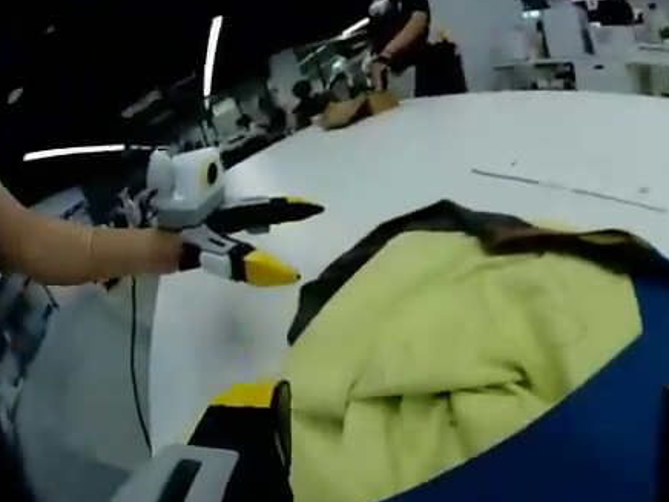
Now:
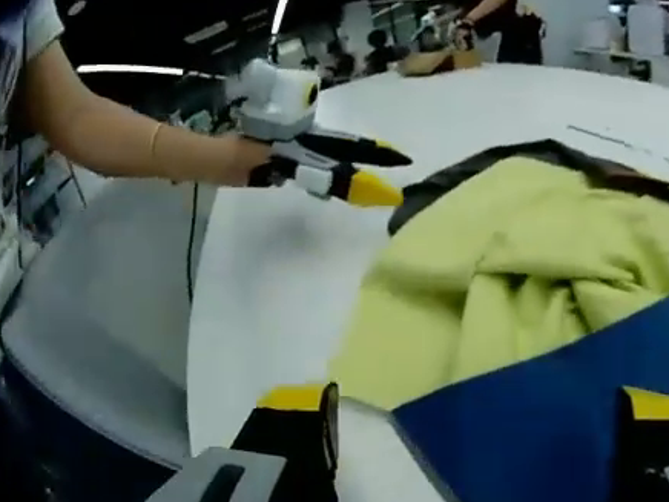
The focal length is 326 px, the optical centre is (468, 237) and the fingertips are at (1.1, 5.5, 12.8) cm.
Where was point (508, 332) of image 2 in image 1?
[387, 460]
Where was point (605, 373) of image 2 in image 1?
[488, 498]
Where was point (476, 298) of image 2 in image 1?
[351, 429]
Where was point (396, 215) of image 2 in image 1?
[295, 322]
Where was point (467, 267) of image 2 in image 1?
[342, 394]
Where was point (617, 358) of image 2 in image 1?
[500, 480]
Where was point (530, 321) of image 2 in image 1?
[410, 443]
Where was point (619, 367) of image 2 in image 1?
[503, 489]
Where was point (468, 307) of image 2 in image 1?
[344, 440]
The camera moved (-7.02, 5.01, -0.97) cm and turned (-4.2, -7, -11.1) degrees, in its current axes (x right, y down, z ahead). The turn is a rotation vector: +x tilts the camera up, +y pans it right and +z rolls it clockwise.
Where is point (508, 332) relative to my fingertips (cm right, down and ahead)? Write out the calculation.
Same point in image 1: (387, 460)
Lens distortion: too large to triangulate
Depth ~ 16.9 cm
Right of the camera ~ 2.1 cm
Down from the camera ~ 5.1 cm
From the fingertips = (right, down, depth) - fingertips = (2.1, 5.1, 16.9) - (1.1, 5.5, 12.8) = (1.0, -0.4, 4.1) cm
Would closing now pinch that exact spot? no
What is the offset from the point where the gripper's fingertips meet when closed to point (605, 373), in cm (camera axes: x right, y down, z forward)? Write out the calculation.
Same point in image 1: (488, 498)
Lens distortion: too large to triangulate
Depth ~ 13.3 cm
Right of the camera ~ 6.3 cm
Down from the camera ~ 6.3 cm
From the fingertips = (right, down, depth) - fingertips = (6.3, 6.3, 13.3) - (1.1, 5.5, 12.8) = (5.2, 0.8, 0.5) cm
Would closing now pinch that exact spot? no
